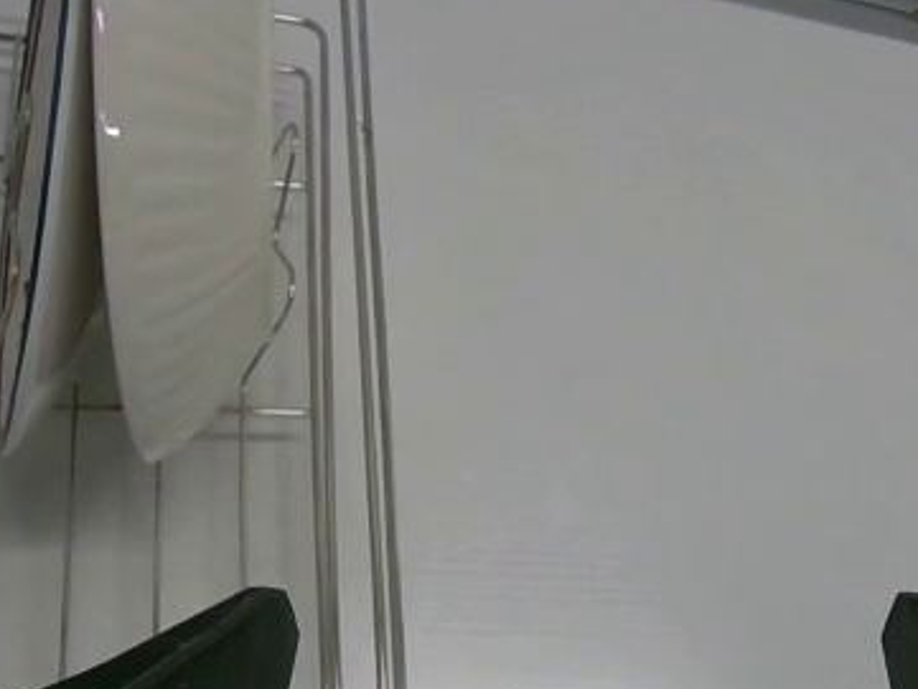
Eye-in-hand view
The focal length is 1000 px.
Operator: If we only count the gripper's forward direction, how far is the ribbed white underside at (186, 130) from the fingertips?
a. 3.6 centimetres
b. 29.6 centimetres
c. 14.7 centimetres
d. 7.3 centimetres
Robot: c
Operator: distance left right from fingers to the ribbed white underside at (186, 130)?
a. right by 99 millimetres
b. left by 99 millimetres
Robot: b
